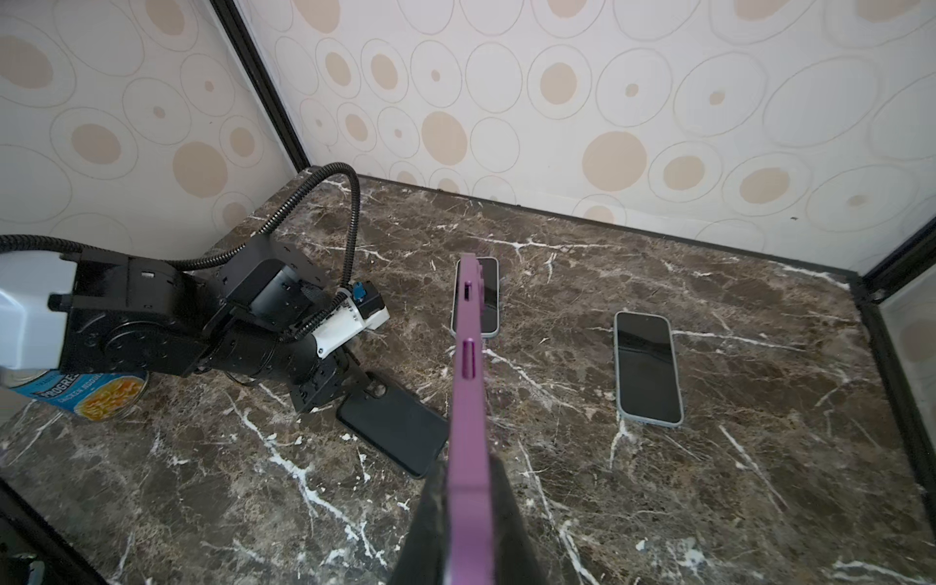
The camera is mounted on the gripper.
I'd like to know the distance between the black phone case at (398, 425) and the soup can at (99, 397).
[1] 41 centimetres [2] 21 centimetres
1
What distance is the black phone case at (398, 425) from the camera at?
[1] 192 centimetres [2] 42 centimetres [3] 90 centimetres [4] 411 centimetres
2
The soup can — depth?
[1] 31 centimetres [2] 44 centimetres
2
